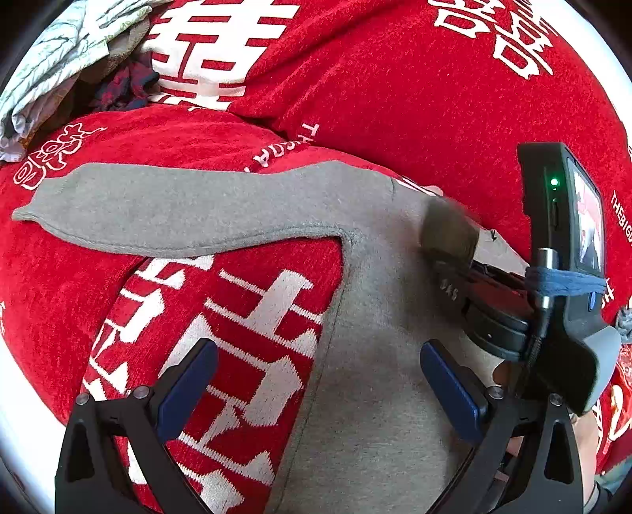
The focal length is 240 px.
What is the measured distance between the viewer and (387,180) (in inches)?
12.57

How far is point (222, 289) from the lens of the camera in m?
0.17

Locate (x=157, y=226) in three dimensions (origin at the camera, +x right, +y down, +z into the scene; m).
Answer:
(-0.144, -0.039, 0.180)

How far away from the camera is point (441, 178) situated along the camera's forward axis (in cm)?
35.9

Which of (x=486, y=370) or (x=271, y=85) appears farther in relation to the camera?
(x=271, y=85)

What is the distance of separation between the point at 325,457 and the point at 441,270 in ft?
0.43

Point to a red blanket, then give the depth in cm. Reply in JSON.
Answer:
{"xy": [395, 87], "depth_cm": 28.2}

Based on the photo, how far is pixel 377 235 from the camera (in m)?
0.22

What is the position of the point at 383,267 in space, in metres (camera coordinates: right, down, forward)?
(0.053, -0.003, 0.195)

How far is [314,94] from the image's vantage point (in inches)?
12.95

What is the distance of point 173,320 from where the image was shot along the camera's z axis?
14.3 cm

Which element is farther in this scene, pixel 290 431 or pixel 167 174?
pixel 167 174

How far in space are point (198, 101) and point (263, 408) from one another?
51.4 cm

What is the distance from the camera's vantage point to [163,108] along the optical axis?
275 mm

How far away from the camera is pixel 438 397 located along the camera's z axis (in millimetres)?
86

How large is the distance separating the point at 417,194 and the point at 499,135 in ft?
0.61

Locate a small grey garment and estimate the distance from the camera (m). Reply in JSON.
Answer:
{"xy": [367, 328], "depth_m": 0.164}

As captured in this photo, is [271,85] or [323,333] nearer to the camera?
[323,333]

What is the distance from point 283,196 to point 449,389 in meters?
0.21
